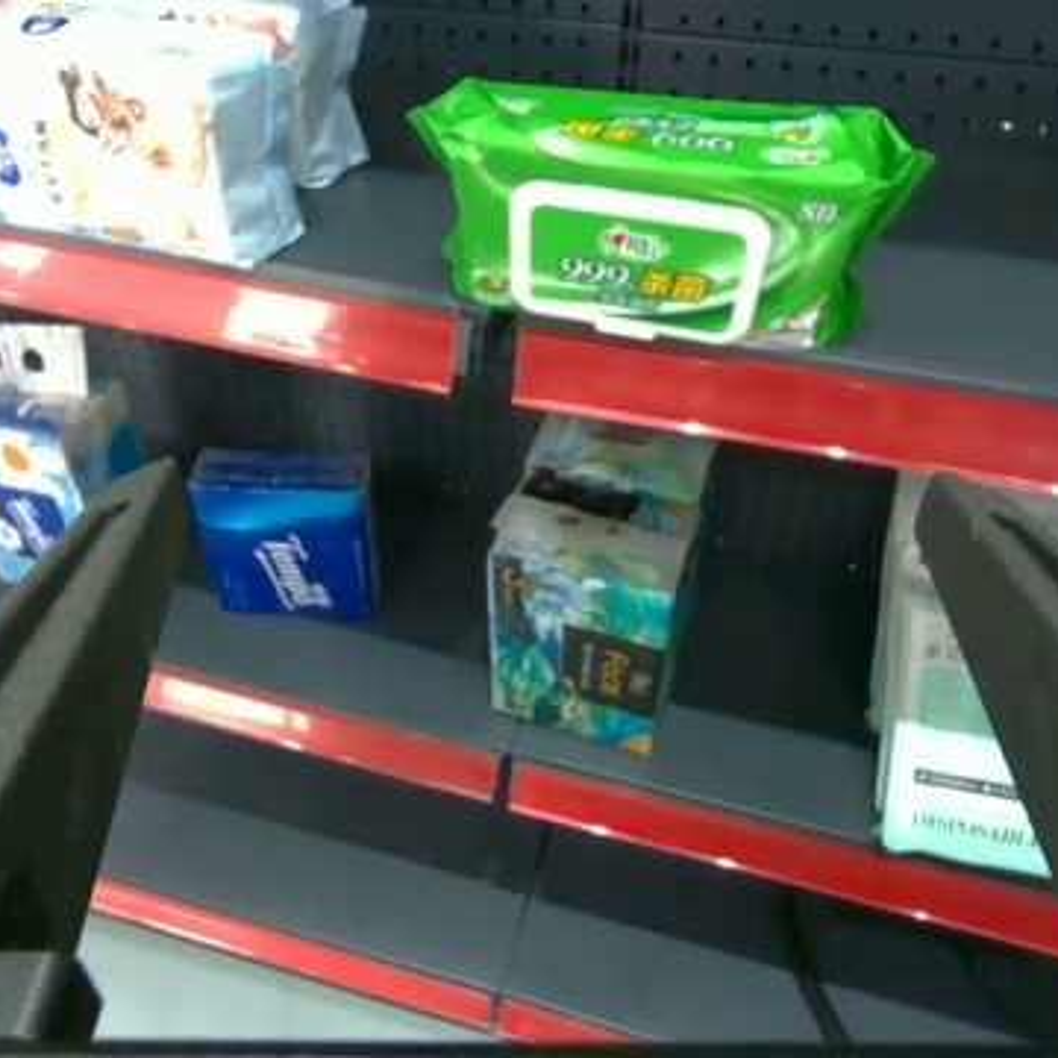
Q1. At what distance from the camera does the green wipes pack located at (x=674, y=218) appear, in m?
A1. 0.418 m

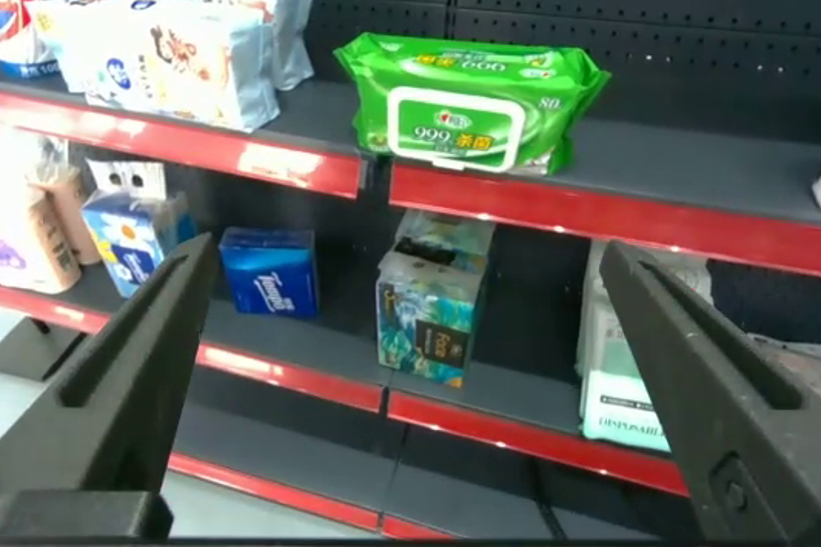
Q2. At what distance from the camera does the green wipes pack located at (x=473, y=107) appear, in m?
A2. 0.417 m

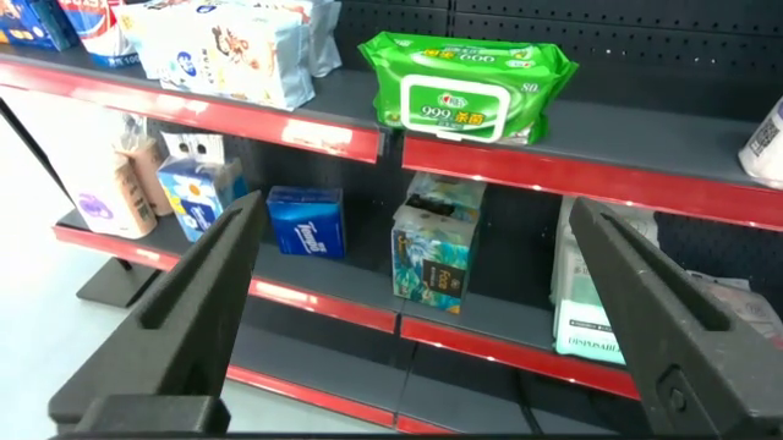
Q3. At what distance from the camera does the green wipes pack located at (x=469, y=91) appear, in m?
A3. 0.416 m

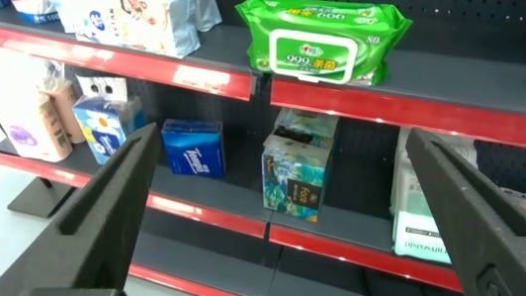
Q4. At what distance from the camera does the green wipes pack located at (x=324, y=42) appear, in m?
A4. 0.417 m

